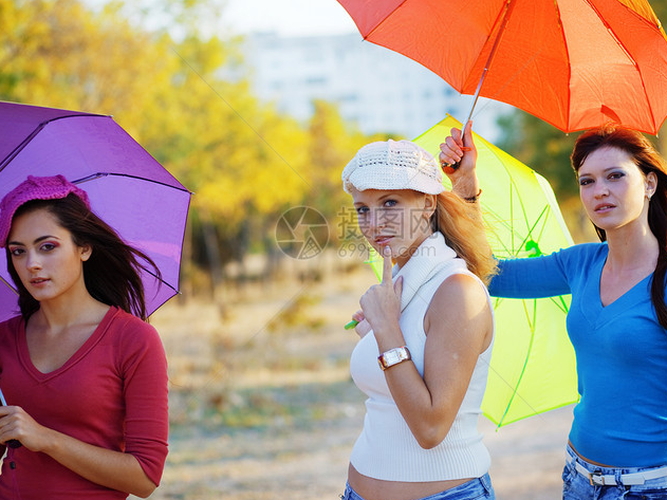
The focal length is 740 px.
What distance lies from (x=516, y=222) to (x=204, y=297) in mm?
26026

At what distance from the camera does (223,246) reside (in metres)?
36.1

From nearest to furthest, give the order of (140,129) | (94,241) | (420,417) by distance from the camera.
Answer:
(420,417) → (94,241) → (140,129)

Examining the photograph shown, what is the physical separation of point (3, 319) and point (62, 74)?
14.0 meters

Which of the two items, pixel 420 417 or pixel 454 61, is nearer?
pixel 420 417

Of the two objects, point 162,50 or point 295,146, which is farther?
point 295,146

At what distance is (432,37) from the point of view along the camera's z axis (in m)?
3.31

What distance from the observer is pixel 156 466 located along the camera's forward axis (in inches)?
96.1

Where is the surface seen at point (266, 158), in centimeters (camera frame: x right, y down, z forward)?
(-222, -308, 2476)

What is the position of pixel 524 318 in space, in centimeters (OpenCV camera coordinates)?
(90, 32, 344)

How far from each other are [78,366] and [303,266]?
2982 centimetres

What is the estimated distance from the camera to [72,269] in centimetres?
253

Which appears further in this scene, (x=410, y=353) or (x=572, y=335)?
(x=572, y=335)

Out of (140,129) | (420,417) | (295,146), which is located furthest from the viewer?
(295,146)

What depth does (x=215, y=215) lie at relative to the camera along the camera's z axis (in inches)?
1107

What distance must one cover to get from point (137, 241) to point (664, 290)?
6.43 feet

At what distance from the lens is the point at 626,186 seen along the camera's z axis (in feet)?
8.74

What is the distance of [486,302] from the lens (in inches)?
93.8

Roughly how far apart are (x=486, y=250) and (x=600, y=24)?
3.89 feet

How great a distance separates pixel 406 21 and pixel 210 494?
523 centimetres

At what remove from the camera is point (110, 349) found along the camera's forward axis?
243cm

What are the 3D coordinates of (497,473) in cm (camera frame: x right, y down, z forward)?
(170, 230, 764)

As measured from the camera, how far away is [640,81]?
308 centimetres
